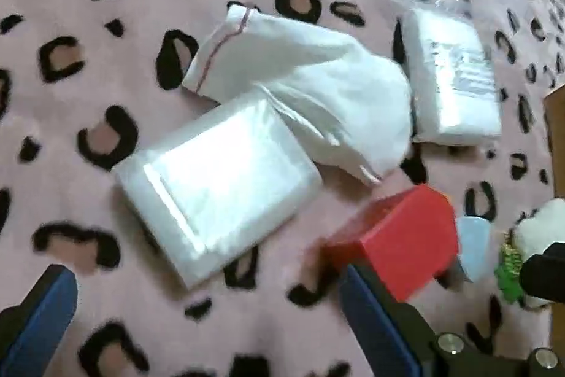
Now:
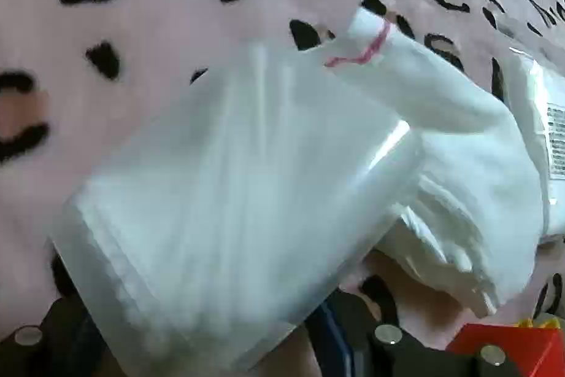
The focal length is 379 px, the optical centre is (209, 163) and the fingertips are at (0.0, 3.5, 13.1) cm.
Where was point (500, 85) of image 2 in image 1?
[400, 31]
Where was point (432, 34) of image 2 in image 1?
[337, 1]
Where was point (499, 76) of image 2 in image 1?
[400, 26]
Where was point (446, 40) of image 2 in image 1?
[350, 4]
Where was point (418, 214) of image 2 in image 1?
[297, 112]
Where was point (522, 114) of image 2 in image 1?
[414, 50]
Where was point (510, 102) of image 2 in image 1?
[405, 43]
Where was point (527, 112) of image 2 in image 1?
[418, 48]
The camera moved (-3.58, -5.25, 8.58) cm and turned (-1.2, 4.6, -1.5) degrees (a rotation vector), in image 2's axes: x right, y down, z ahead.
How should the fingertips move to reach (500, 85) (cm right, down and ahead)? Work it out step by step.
Match in image 1: (400, 31)
Lens distortion: too large to triangulate
Depth: about 15.6 cm
Right of the camera: about 15.7 cm
Down from the camera: about -4.2 cm
Offset = (right, down, depth) - fingertips = (15.7, -4.2, 15.6) - (0.0, 3.5, 13.1) = (15.7, -7.7, 2.5) cm
Would closing now pinch that exact spot? no
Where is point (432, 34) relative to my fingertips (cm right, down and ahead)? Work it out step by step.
Match in image 1: (337, 1)
Lens distortion: too large to triangulate
Depth: about 15.6 cm
Right of the camera: about 11.0 cm
Down from the camera: about -6.4 cm
Offset = (right, down, depth) - fingertips = (11.0, -6.4, 15.6) - (0.0, 3.5, 13.1) = (11.0, -9.9, 2.5) cm
Would closing now pinch that exact spot? no
